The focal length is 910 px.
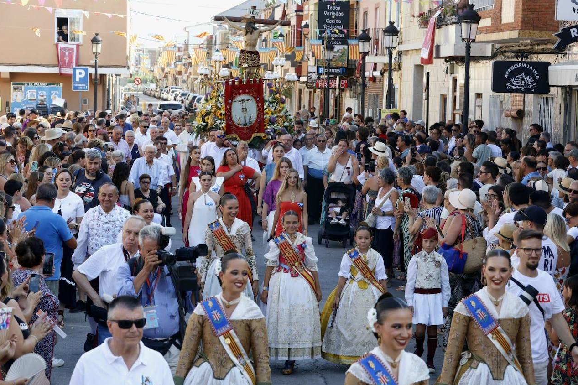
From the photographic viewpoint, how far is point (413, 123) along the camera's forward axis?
76.2 ft

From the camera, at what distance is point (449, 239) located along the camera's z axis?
29.8 ft

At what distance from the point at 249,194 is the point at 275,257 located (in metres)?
7.15

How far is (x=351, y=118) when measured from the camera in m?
25.7

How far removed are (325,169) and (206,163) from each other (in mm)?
5461

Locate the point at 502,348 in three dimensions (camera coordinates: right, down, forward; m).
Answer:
(1.33, 0.97, 5.67)

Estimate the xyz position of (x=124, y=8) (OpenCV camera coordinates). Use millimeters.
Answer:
(-8002, -8969, 44297)

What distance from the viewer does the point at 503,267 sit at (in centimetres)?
574

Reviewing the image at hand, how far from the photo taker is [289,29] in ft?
215

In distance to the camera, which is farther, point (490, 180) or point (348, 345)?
point (490, 180)

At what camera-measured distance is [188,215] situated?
11.0m

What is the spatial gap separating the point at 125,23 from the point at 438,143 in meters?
29.6

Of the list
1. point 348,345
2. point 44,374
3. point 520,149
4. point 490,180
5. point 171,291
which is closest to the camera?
point 44,374

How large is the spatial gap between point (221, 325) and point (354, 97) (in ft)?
133

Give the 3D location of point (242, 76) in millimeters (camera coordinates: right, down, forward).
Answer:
(-1051, -2597, 20346)

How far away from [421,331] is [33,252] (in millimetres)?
3744

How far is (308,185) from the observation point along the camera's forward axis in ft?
57.3

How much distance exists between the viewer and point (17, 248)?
677 cm

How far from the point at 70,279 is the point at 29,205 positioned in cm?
101

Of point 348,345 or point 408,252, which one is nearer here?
point 348,345

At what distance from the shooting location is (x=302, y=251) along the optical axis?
335 inches

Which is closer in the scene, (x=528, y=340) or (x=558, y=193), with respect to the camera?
(x=528, y=340)

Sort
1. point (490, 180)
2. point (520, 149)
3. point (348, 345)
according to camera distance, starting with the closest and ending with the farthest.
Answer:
point (348, 345) < point (490, 180) < point (520, 149)
